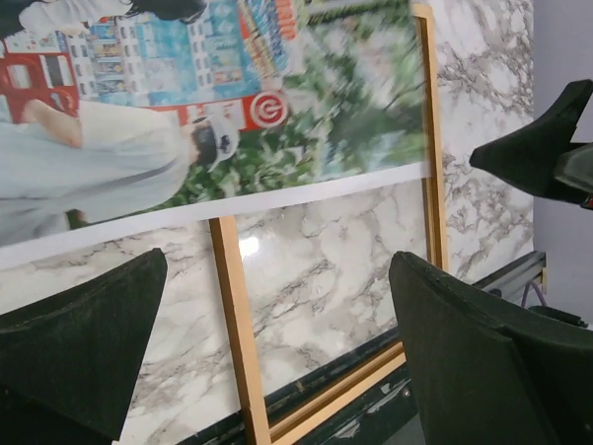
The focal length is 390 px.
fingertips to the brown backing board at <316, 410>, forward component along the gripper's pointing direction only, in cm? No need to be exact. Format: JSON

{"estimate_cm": 2}

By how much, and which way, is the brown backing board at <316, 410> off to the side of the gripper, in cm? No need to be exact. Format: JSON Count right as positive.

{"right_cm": 3}

